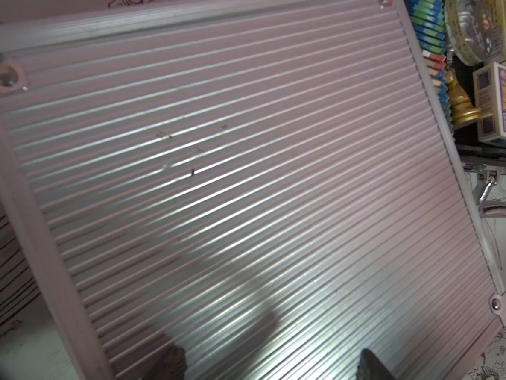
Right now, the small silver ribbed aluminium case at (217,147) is 7.6 cm from the gripper tips.
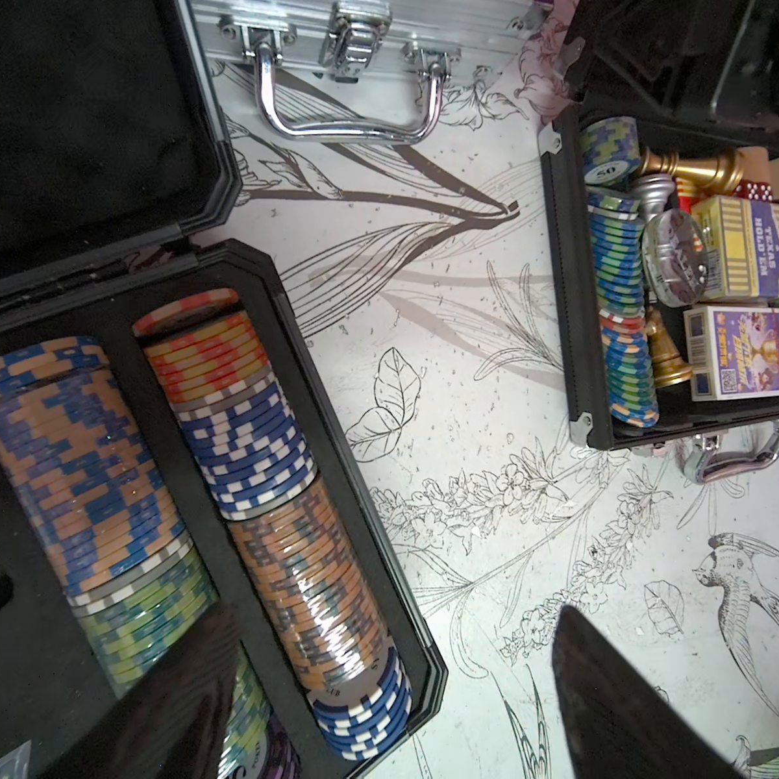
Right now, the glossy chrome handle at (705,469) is 33.6 cm from the gripper tips.
